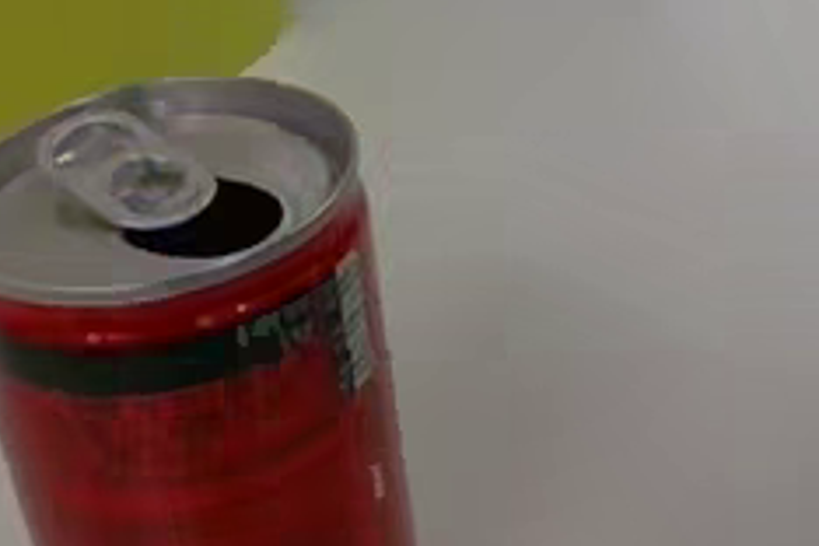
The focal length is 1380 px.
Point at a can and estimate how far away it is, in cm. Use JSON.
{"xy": [208, 467], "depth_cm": 16.1}
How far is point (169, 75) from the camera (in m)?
0.421
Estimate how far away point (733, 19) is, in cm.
44.4
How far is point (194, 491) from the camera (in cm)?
16.2
